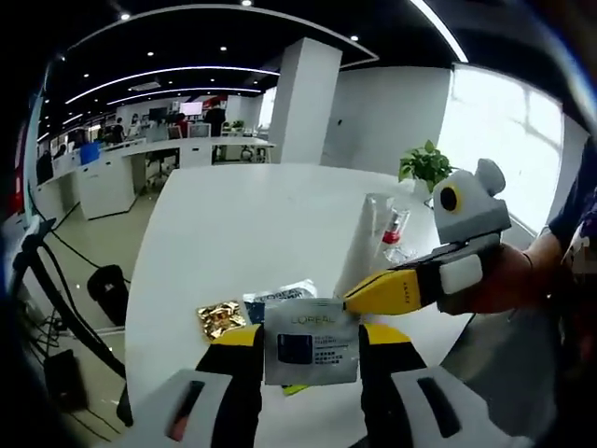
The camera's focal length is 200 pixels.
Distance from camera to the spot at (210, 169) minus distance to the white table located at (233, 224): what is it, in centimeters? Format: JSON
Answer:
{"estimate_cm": 41.5}
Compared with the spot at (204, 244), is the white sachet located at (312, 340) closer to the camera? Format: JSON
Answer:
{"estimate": true}
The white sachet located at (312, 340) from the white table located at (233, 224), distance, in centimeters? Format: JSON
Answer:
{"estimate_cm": 40.5}
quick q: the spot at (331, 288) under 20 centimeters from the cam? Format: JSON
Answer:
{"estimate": false}
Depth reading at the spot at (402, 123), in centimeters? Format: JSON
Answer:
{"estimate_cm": 225.5}
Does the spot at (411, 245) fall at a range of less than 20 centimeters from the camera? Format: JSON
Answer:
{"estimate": false}
